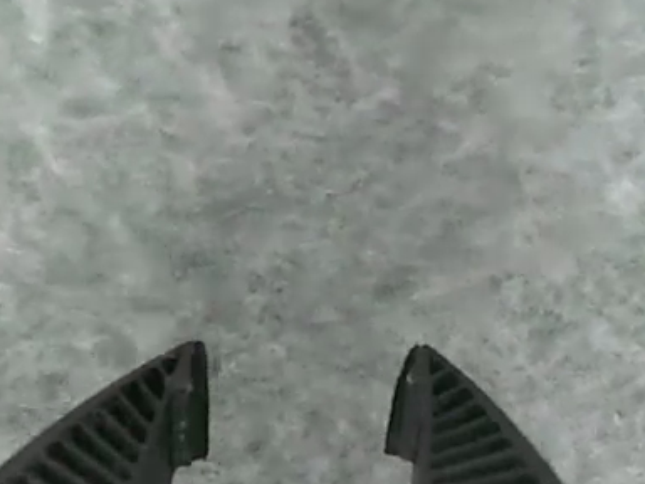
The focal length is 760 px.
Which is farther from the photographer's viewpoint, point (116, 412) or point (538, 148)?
point (538, 148)

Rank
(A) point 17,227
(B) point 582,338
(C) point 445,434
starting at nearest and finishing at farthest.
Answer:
1. (C) point 445,434
2. (A) point 17,227
3. (B) point 582,338

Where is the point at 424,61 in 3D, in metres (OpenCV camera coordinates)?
(0.020, -0.036, 0.154)

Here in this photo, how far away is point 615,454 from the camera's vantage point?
159 millimetres

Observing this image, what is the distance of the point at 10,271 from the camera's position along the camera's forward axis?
0.138 meters

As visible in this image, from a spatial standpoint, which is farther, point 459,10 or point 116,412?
point 459,10

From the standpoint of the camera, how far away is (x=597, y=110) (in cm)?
16.0

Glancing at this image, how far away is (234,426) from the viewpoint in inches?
5.73

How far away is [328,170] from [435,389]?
0.162ft

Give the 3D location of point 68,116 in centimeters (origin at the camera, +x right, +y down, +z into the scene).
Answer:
(-4.8, -2.4, 14.1)

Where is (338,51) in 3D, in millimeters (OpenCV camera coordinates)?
(3, -37, 151)

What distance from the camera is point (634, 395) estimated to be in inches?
6.32

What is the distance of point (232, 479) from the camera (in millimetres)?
145

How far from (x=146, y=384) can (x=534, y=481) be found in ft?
0.185

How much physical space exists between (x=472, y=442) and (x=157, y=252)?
0.223 ft

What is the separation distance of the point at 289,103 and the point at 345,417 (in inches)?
2.44

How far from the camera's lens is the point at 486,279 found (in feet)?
0.510

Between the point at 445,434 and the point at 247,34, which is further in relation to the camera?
the point at 247,34

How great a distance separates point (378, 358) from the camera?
0.151 meters

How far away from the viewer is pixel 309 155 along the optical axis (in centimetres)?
15.0

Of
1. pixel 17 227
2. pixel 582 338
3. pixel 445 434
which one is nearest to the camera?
pixel 445 434

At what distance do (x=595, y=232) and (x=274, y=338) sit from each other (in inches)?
2.66

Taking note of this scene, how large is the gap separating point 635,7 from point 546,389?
0.258ft
